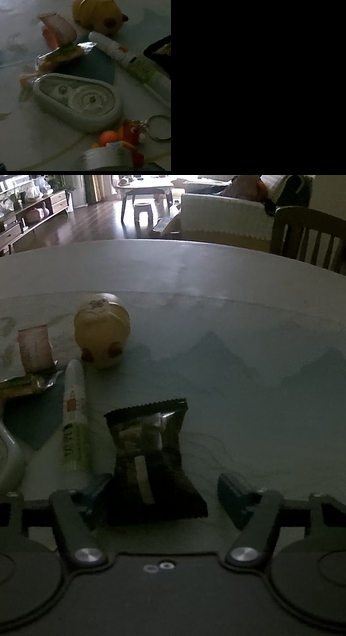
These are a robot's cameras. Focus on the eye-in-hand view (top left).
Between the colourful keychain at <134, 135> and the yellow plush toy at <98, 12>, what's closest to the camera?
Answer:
the colourful keychain
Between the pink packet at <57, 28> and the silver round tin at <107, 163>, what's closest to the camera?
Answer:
the silver round tin
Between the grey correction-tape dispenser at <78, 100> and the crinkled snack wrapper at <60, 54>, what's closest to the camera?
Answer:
the grey correction-tape dispenser
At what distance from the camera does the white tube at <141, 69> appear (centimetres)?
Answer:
21.9cm
